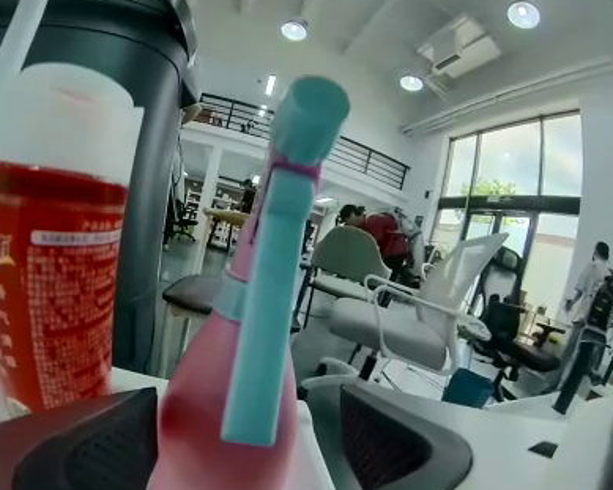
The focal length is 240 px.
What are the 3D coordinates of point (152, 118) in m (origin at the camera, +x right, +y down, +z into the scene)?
(-0.251, -0.228, 0.336)

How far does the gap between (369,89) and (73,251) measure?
713.1 cm

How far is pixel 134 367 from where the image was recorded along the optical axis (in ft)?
1.216

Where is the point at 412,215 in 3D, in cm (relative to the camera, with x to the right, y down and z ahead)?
(272.1, -79.6, 616.9)

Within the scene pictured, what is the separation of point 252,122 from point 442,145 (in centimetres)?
461.2

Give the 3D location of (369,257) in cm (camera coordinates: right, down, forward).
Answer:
(34.6, 6.5, 132.2)

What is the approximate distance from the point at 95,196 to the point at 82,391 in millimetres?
79

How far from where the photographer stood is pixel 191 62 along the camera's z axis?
399 mm

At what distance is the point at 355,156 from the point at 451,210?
263.6 cm

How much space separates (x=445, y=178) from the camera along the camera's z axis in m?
5.701

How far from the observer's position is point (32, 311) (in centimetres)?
4.1

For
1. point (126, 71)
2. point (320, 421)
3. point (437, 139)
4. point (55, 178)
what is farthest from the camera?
point (437, 139)

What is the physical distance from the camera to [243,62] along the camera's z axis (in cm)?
495.8

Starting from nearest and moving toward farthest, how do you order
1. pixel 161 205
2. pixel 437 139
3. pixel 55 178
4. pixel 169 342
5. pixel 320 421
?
pixel 55 178, pixel 161 205, pixel 169 342, pixel 320 421, pixel 437 139

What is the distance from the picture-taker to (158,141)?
1.207 ft

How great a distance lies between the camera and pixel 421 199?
19.700 feet

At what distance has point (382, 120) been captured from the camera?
6079 millimetres

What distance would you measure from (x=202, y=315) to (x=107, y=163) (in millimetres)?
576

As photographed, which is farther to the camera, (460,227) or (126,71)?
(460,227)

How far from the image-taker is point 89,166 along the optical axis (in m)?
0.054

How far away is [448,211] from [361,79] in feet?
12.438

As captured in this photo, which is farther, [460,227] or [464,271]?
[460,227]

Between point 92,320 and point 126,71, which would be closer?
point 92,320
